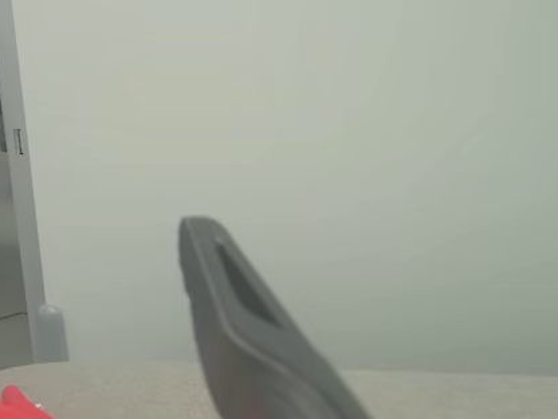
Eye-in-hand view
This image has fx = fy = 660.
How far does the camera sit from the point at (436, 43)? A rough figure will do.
Approximately 31 in.
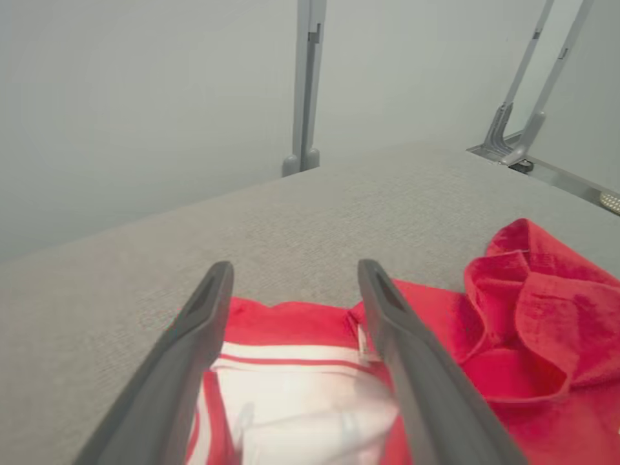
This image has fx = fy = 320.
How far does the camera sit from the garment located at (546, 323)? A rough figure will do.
Approximately 8 in.
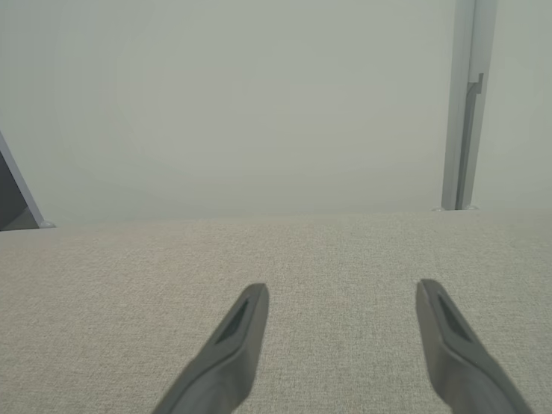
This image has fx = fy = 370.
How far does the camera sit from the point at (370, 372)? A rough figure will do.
Approximately 9 in.
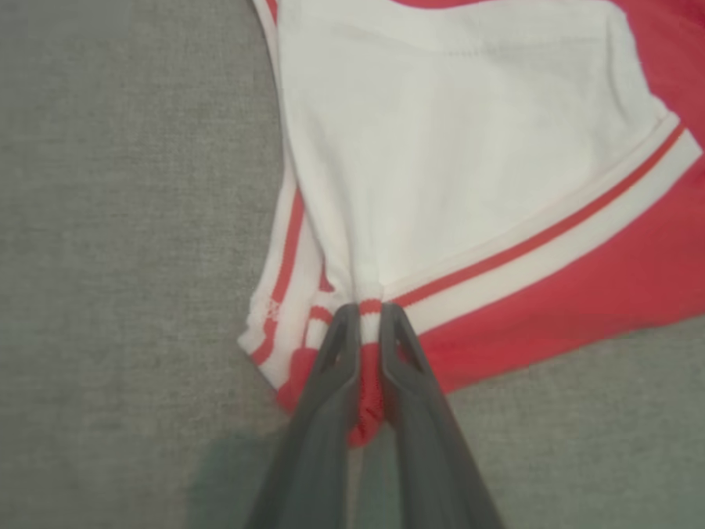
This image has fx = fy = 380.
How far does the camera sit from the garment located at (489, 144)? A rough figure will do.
Approximately 5 in.
